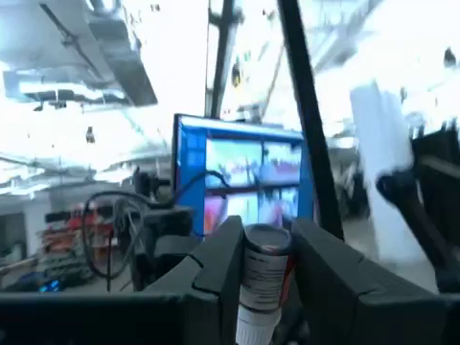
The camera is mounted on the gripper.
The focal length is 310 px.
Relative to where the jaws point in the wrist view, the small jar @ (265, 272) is 0.2 in down.
